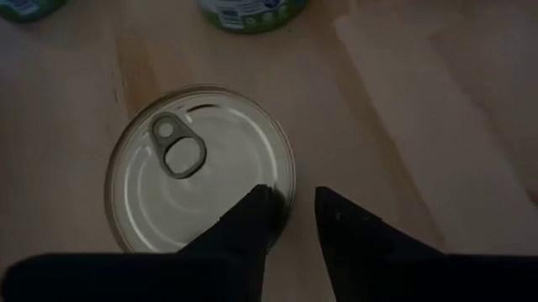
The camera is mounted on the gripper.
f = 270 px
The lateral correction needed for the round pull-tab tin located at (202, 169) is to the left.
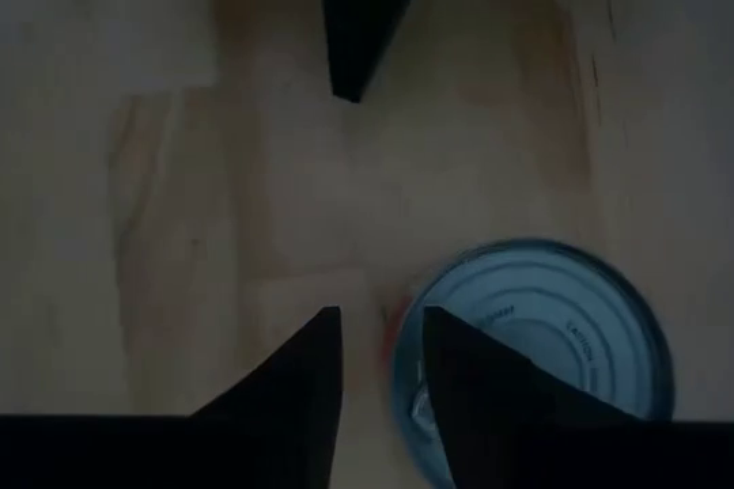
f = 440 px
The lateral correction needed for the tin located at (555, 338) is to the right.
